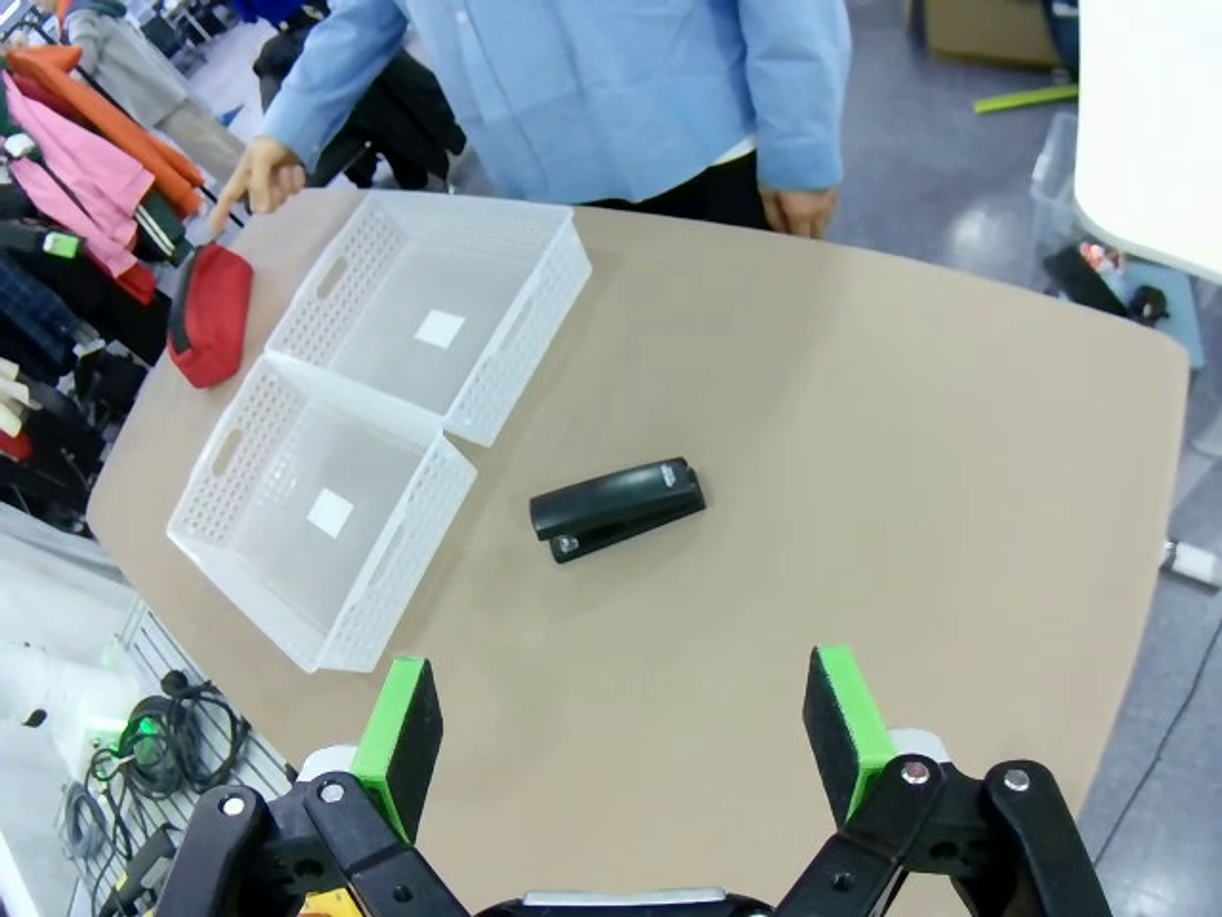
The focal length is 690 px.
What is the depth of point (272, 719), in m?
0.558
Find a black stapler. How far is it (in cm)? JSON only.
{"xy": [615, 509], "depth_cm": 46.4}
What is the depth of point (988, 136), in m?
1.587
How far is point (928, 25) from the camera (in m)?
1.659
